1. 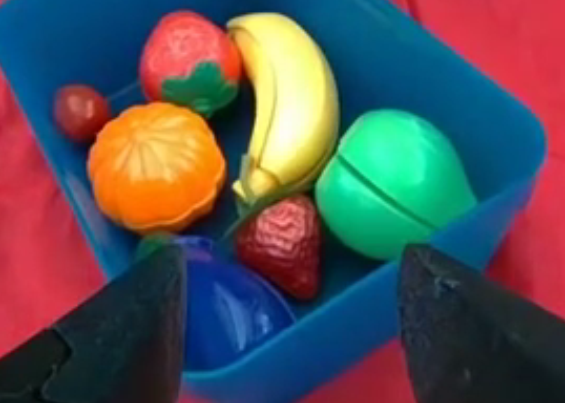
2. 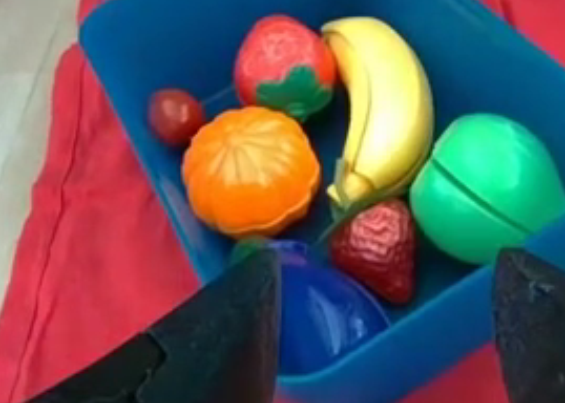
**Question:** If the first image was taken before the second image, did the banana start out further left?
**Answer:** Yes.

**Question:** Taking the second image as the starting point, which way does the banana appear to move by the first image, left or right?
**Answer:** Left.

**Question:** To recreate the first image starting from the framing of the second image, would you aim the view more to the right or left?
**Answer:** Right.

